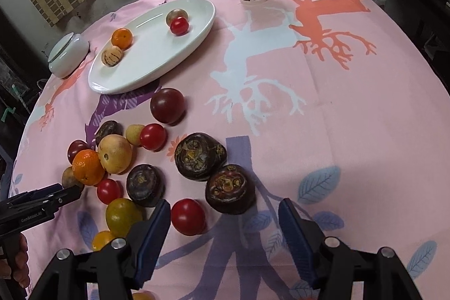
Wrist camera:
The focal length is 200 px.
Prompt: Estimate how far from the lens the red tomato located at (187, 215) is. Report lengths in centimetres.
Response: roughly 16.1 cm

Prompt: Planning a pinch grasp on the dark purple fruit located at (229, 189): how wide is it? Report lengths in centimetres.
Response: roughly 4.0 cm

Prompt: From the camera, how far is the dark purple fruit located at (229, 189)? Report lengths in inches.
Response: roughly 6.5 in

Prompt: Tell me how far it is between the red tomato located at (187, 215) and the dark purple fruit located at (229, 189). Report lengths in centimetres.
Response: roughly 4.2 cm

